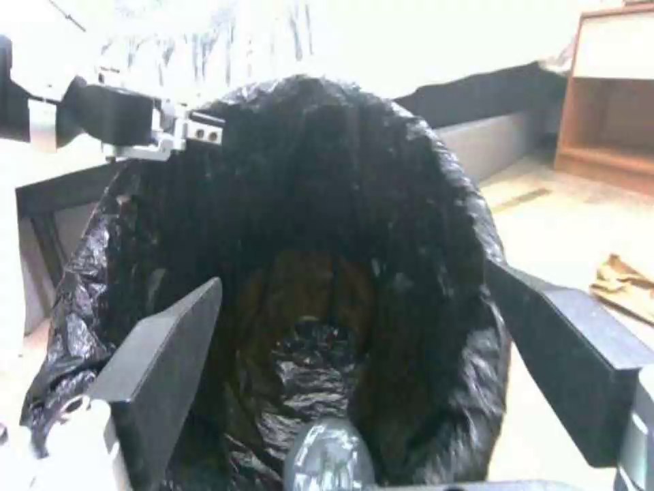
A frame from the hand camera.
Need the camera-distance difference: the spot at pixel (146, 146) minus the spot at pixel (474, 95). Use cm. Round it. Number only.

-92

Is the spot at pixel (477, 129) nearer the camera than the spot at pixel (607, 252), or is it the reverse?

spot at pixel (607, 252)

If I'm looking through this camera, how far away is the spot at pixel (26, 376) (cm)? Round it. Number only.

60

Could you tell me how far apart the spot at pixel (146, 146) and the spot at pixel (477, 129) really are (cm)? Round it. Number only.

119

